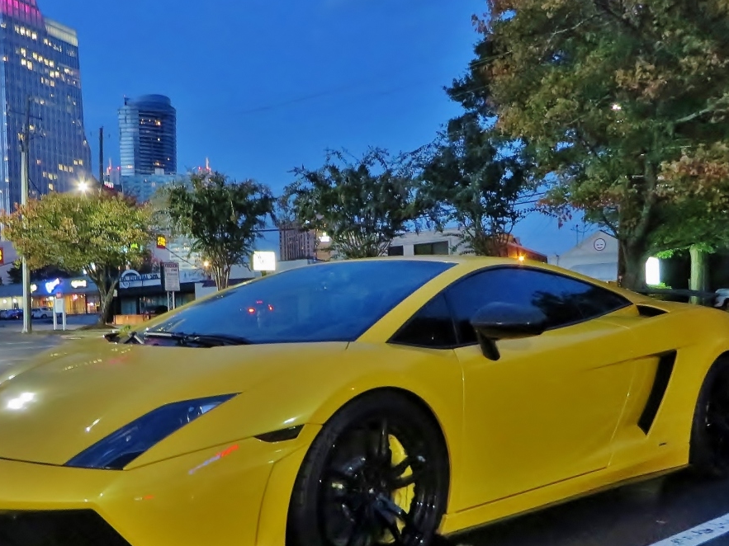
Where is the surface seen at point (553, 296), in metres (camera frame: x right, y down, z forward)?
(0.89, 0.11, 3.69)

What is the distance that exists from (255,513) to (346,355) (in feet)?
2.12

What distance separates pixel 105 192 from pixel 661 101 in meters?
25.3

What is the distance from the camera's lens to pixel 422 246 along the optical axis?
1929 inches

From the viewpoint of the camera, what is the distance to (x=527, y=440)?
3.09 m

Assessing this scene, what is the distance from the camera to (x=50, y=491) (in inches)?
83.6

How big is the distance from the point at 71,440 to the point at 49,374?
0.69m

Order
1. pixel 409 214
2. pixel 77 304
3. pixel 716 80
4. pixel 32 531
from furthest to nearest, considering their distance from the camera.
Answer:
pixel 77 304 → pixel 409 214 → pixel 716 80 → pixel 32 531

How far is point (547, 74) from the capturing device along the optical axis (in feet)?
46.9

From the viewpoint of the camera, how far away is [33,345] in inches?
720

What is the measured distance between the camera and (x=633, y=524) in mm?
3504

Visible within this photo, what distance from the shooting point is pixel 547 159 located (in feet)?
49.6

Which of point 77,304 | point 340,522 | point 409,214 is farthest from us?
point 77,304

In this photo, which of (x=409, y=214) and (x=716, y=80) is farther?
(x=409, y=214)

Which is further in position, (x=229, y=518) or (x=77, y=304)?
(x=77, y=304)

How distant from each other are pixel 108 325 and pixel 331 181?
10725 millimetres

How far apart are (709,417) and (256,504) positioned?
9.31ft

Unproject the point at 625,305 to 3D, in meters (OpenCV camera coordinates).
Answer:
(1.32, 0.17, 3.98)

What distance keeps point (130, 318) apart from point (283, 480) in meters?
29.3

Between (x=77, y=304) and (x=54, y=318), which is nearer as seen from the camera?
(x=54, y=318)

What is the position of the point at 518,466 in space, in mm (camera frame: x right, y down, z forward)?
(609, 769, 3059)

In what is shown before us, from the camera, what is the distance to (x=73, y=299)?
73.9m

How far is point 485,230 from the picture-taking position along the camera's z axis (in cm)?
2648
